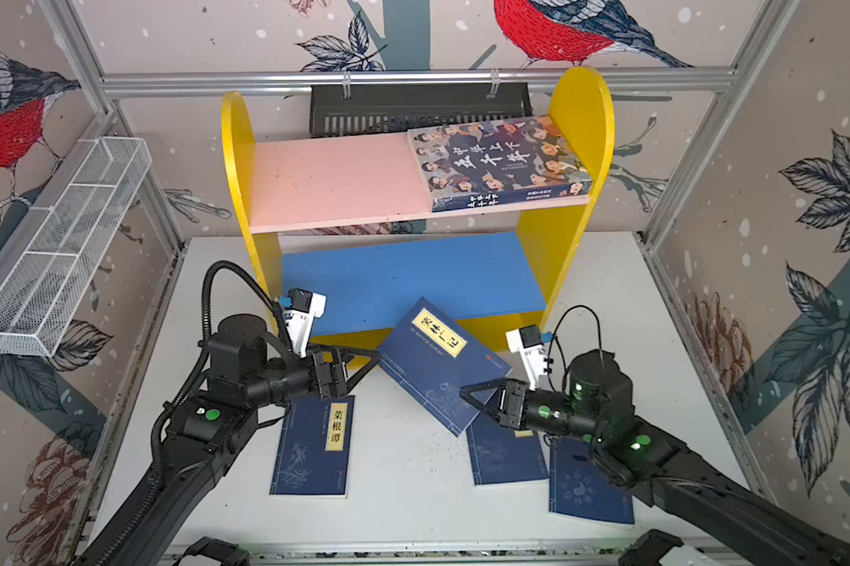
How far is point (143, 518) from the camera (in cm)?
46.2
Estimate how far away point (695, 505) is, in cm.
52.5
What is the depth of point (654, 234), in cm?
122.9
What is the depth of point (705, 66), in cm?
93.8
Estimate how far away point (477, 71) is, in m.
0.953
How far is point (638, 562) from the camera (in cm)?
65.5
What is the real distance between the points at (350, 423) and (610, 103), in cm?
66.5
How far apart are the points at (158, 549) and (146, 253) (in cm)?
82.6
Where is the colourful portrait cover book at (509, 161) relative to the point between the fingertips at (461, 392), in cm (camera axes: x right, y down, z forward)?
6.8, -34.2, -1.0
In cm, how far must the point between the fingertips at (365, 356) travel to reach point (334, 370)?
10.0
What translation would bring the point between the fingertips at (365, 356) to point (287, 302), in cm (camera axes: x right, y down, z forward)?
-10.4, -8.2, -5.8
